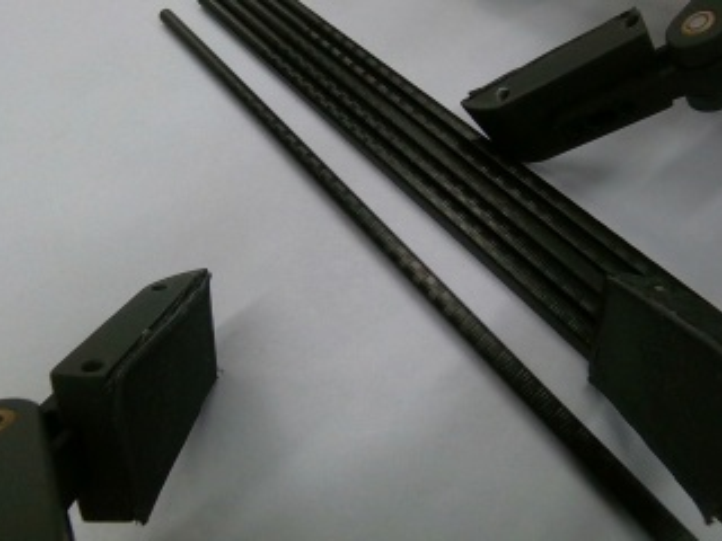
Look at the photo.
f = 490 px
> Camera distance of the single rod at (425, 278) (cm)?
approx. 11 centimetres
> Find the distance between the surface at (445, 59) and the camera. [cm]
approx. 15 centimetres
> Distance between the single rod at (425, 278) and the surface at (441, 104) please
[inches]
approx. 2 inches
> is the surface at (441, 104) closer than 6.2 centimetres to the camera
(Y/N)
N
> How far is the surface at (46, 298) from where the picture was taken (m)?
approx. 0.11 metres
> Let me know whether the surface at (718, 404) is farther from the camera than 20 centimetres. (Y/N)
N
